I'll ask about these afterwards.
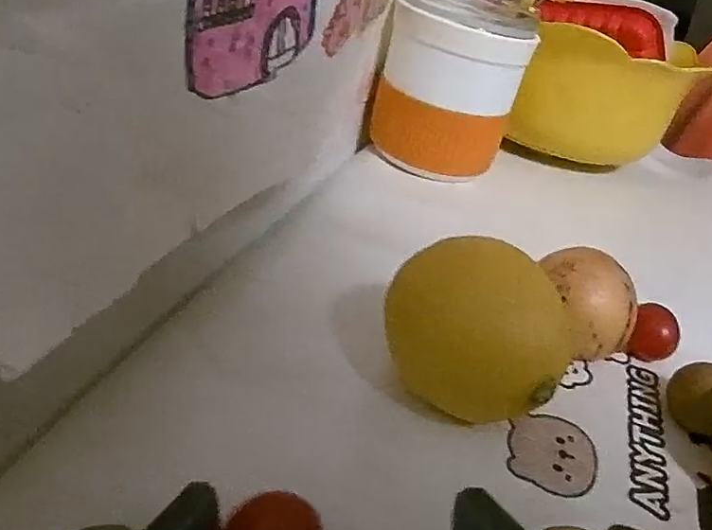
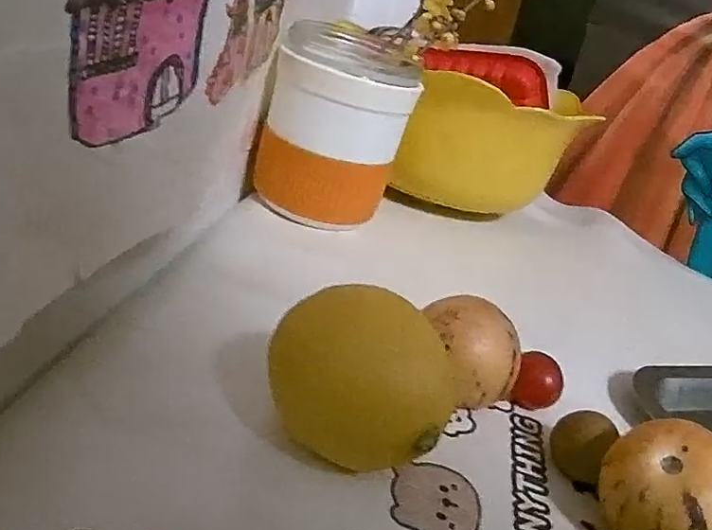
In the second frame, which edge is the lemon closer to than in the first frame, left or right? left
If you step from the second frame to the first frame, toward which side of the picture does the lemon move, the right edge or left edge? right edge
